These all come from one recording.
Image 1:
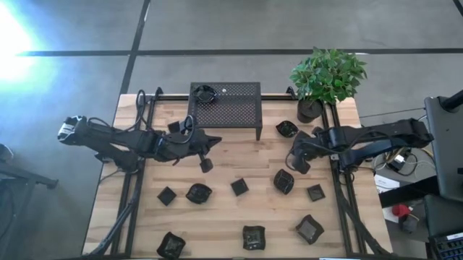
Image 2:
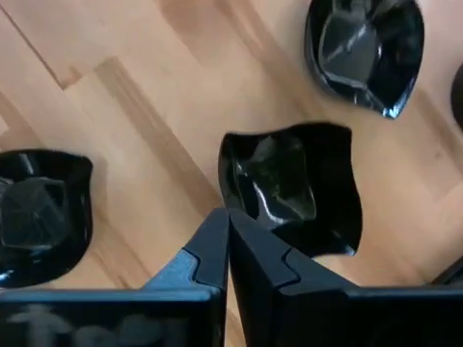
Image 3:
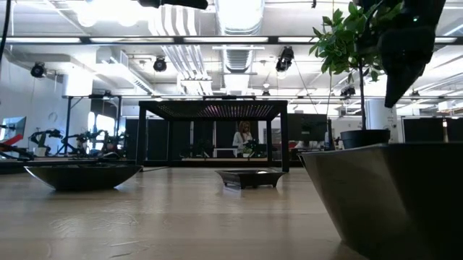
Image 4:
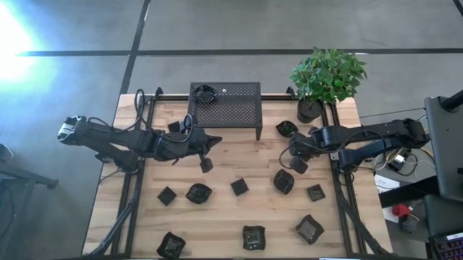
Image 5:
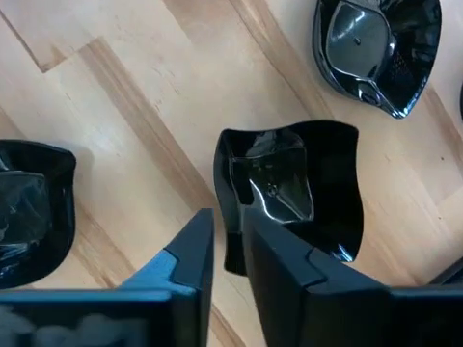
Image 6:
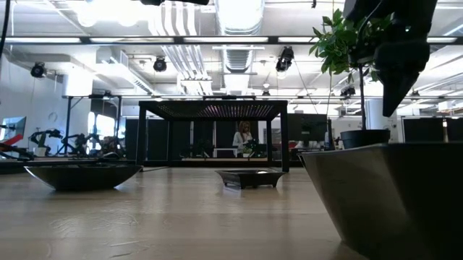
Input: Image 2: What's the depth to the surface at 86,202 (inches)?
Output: 7.4 in.
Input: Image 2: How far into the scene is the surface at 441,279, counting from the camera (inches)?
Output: 9.9 in.
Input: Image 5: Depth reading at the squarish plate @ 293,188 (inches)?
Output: 8.7 in.
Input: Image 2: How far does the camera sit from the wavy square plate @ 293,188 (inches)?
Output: 9.2 in.
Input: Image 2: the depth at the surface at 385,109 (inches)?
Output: 8.6 in.
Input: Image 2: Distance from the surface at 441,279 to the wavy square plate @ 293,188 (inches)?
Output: 5.3 in.
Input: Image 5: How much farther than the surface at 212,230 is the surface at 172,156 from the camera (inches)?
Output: 4.5 in.
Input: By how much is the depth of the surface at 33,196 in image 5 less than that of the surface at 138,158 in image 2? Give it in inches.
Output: 1.8 in.
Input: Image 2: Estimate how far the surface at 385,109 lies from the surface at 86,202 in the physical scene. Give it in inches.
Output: 8.0 in.
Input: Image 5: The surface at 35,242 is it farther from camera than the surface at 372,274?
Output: Nope.
